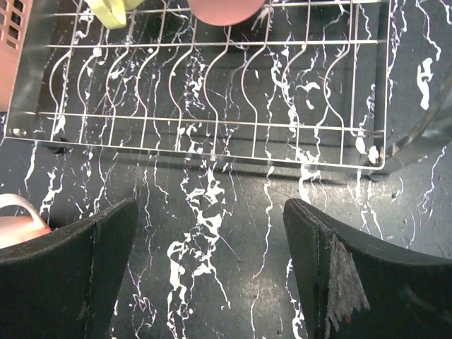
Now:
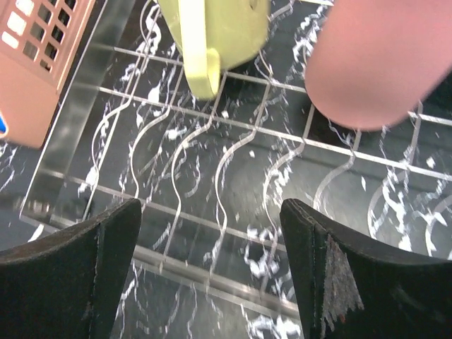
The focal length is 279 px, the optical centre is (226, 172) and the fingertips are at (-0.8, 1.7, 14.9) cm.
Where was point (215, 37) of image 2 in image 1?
out of view
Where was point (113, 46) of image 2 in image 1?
[53, 13]
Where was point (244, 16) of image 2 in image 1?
out of view
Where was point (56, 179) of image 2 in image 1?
[29, 115]
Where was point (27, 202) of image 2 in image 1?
[8, 129]
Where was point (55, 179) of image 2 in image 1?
[28, 115]
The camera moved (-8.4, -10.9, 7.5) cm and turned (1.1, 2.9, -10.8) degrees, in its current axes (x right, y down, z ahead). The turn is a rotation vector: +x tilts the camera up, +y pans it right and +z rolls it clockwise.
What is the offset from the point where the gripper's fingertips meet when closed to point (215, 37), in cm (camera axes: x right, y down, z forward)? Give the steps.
Match in image 1: out of view, so can't triangulate
Depth ~ 18.5 cm
Right of the camera = (x - centre x) * depth / focal length = (215 - 226) * 18.5 / 279 = -0.7 cm
Down from the camera = (y - centre y) * depth / focal length = (37 - 172) * 18.5 / 279 = -9.0 cm
From the fingertips = (right, down, depth) - fingertips = (-0.7, -9.0, 18.5) - (-0.8, 1.7, 14.9) = (0.1, -10.7, 3.6) cm
Between the fingers? no
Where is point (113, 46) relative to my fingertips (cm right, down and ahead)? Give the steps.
Match in image 1: (53, 13)
Lens distortion: small
Without the rotation = (53, 13) rotated by (-1.1, -2.9, 10.8) degrees = (69, -16)
Parallax in y = -16 - 46 = -62 px
Pixels from centre = -16 - 172 = -188 px
Depth = (focal length * move down - pixels from centre * move ahead) / parallax = (279 * (-10.9) - (-188) * 7.5) / (-62) = (-3041.1 - (-1410)) / (-62) = -1631.1 / (-62) = 26.3 cm
Right of the camera = (x - centre x) * depth / focal length = (113 - 226) * 26.3 / 279 = -10.7 cm
Down from the camera = (y - centre y) * depth / focal length = (46 - 172) * 26.3 / 279 = -11.9 cm
From the fingertips = (right, down, depth) - fingertips = (-10.7, -11.9, 26.3) - (-0.8, 1.7, 14.9) = (-9.9, -13.6, 11.4) cm
Between the fingers? no
